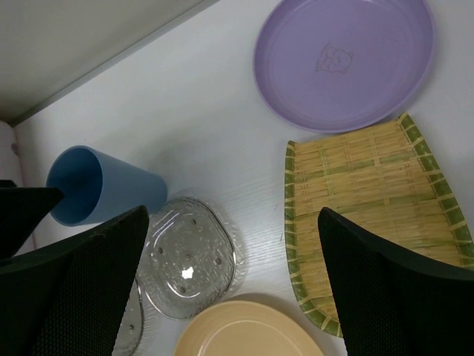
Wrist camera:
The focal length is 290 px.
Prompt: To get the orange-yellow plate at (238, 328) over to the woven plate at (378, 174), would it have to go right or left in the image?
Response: right

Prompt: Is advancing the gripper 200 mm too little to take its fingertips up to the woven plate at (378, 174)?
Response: no

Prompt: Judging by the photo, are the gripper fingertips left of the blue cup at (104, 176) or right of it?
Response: right

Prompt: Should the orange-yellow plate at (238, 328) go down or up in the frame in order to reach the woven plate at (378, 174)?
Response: up

